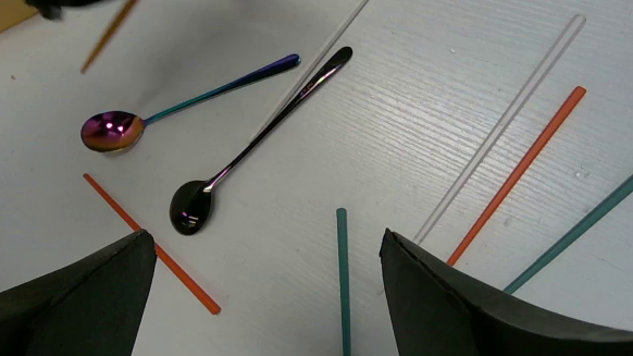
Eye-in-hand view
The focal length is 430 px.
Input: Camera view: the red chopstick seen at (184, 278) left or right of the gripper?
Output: left
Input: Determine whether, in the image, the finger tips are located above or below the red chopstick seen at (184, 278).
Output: The finger tips appear above the red chopstick seen at (184, 278) in the image.
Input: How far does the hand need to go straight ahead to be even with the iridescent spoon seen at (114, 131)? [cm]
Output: The iridescent spoon seen at (114, 131) is 20.0 cm ahead.
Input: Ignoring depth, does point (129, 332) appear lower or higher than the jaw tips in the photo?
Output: In the photo, point (129, 332) appears lower than the jaw tips.
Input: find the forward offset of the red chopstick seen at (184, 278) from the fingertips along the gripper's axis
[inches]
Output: 3.6 in more.
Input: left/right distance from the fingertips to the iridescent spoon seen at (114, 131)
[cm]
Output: 14.8 cm to the left or so.
